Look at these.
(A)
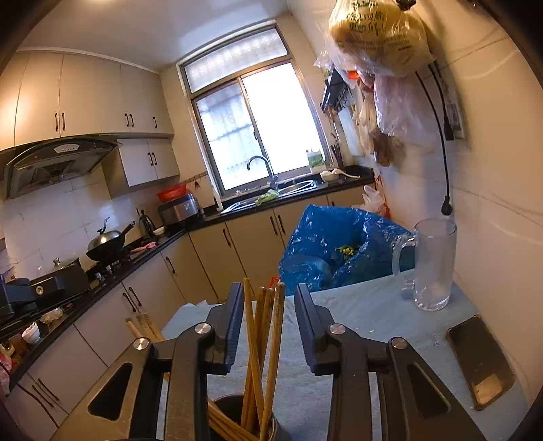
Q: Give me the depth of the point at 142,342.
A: about 0.06 meters
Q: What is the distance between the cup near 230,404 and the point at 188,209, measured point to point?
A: about 1.57 meters
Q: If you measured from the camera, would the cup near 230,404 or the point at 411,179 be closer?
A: the cup near 230,404
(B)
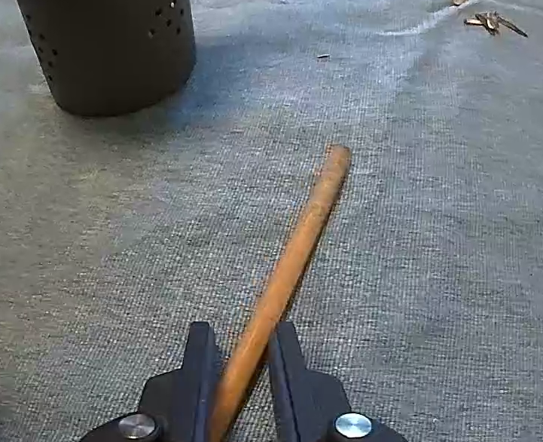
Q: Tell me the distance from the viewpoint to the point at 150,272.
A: about 0.15 meters
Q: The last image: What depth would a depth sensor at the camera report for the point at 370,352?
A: about 0.13 meters
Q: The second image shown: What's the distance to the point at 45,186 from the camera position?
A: about 0.17 meters
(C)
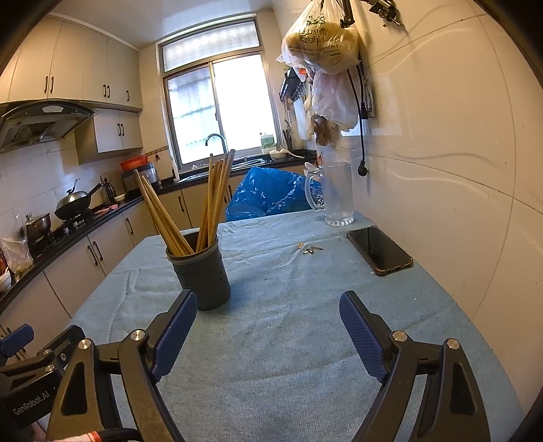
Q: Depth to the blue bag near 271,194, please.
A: about 0.90 meters
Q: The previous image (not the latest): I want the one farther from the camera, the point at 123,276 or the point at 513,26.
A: the point at 513,26
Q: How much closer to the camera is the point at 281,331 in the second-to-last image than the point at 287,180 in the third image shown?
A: 0.78 meters
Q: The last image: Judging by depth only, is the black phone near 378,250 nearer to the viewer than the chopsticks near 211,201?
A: no
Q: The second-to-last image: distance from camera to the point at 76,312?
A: about 0.14 meters
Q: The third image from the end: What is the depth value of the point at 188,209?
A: about 1.57 meters
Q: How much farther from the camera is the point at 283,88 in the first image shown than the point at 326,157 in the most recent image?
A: 0.45 meters
